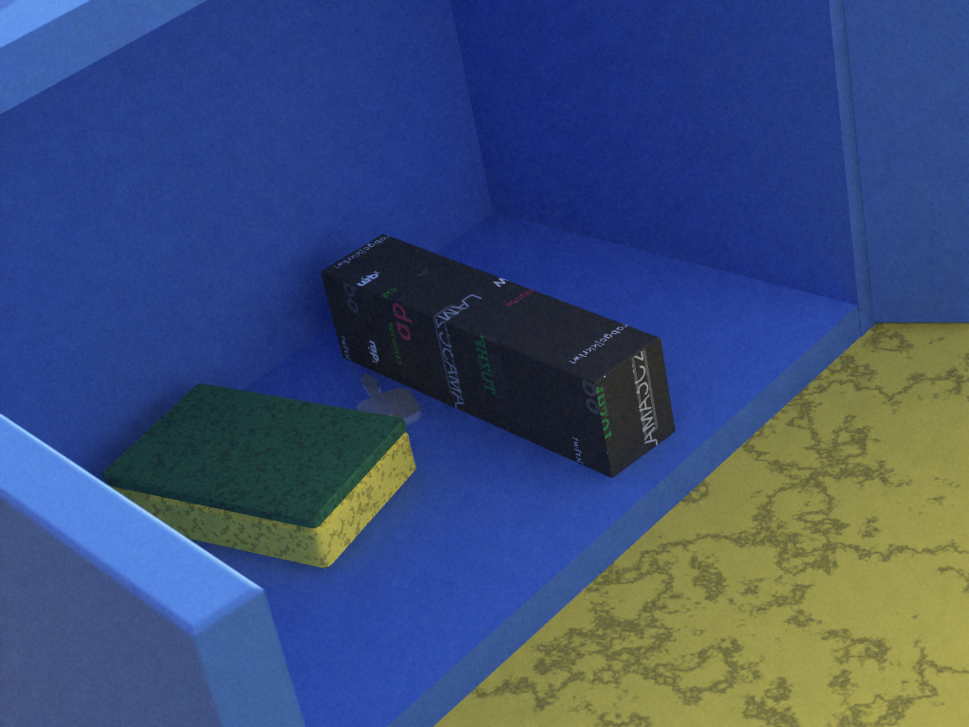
Measured from the camera, the box located at x=502, y=353 is 858 mm away.
Pixel x=783, y=649 lies at roughly 763 mm from the camera.
The estimated distance from the sponge located at x=265, y=471 to the box located at x=502, y=353 is 110 mm.
Looking through the camera, the sponge located at x=265, y=471 is about 845 mm away.
Looking at pixel x=594, y=550 and pixel x=365, y=39, the camera sits closer to pixel x=594, y=550.
The key located at x=389, y=401 lies at roughly 917 mm from the camera.
The distance separating the key located at x=389, y=401 and pixel x=365, y=39 is roughly 174 mm.
From the viewpoint of this photo, pixel x=37, y=324 is 857 mm away.
